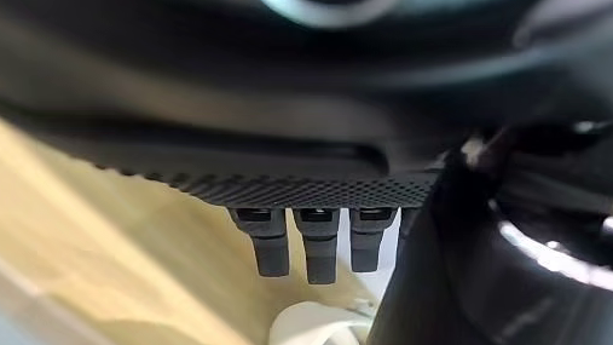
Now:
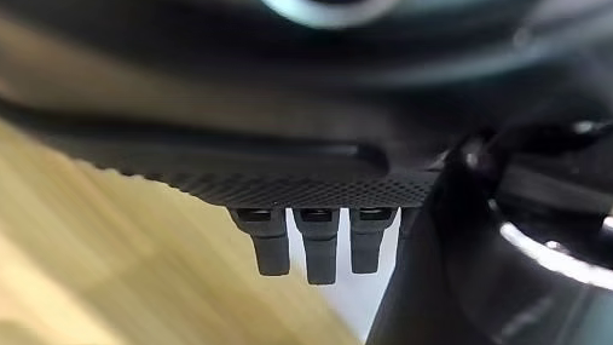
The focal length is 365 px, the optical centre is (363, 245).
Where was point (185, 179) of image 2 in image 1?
on the gripper
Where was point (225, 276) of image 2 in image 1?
hidden
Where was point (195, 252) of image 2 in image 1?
hidden
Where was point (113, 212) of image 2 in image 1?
hidden
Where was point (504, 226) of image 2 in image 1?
on the gripper
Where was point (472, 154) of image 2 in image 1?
on the gripper
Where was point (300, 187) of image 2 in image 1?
on the gripper
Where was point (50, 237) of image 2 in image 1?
[95, 184]
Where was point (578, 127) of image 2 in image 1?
on the gripper
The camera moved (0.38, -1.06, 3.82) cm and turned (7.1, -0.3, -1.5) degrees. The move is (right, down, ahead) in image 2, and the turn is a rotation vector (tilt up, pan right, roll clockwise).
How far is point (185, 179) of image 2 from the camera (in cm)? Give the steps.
Same point in image 1: it moves with the camera, so can't triangulate
Estimated depth ≈ 7.1 cm
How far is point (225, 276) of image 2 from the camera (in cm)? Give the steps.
Same point in image 1: hidden, so can't triangulate
Estimated depth ≈ 30.2 cm
